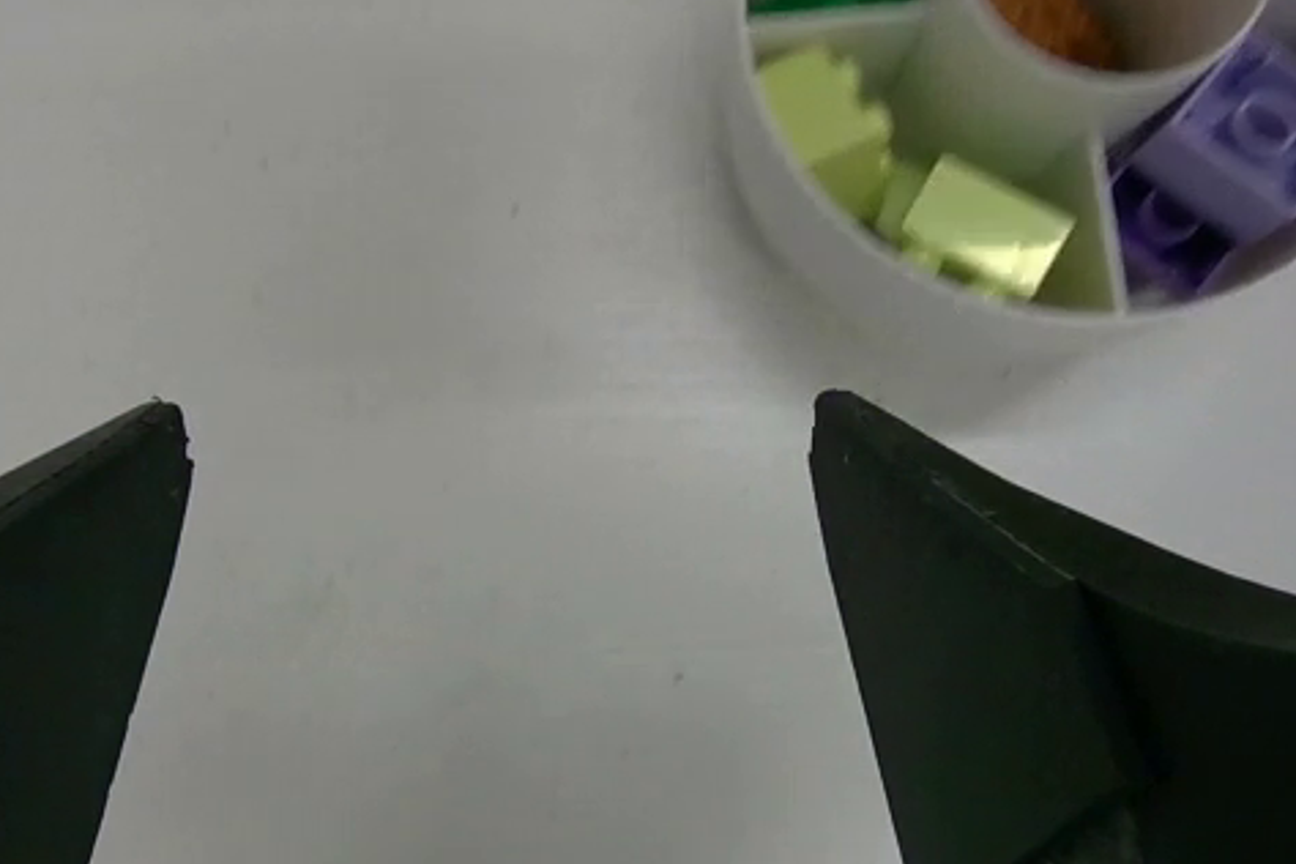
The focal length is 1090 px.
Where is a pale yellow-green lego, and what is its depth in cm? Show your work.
Location: (832, 129)
Edge pixels: (786, 54), (882, 194)
Size in pixels = sqrt((882 - 786)^2 + (194 - 54)^2) = 170 px
Physical size ≈ 3.8 cm
Depth = focal length * physical size / size in pixels = 1090 * 3.8 / 170 = 24.4 cm
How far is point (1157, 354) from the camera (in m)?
0.314
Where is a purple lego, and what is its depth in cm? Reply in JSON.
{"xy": [1245, 151], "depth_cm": 22.3}
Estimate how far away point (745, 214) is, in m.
0.335
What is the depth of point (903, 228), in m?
0.237
